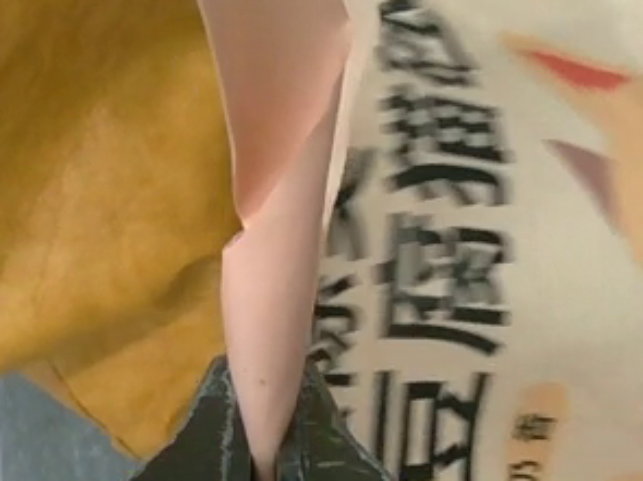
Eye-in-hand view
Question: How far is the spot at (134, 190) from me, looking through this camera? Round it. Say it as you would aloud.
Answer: thirty-eight centimetres

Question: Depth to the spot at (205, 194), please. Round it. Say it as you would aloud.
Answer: thirty-nine centimetres

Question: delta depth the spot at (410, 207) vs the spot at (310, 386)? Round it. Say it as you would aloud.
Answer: six centimetres

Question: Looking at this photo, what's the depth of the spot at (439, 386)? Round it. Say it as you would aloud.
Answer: eighteen centimetres

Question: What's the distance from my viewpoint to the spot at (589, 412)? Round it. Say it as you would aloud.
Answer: twenty centimetres

